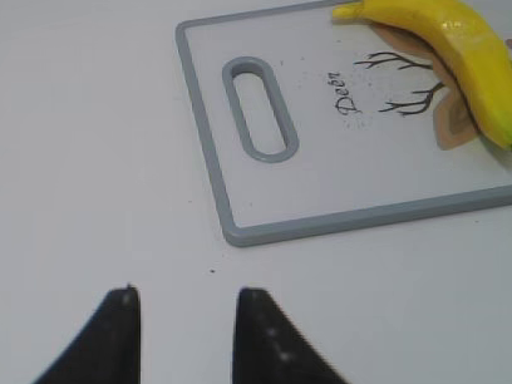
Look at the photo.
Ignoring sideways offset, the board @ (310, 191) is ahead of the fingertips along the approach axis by 11 inches.
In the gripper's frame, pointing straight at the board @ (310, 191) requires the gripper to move down.
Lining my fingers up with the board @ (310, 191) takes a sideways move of 3 inches to the right.
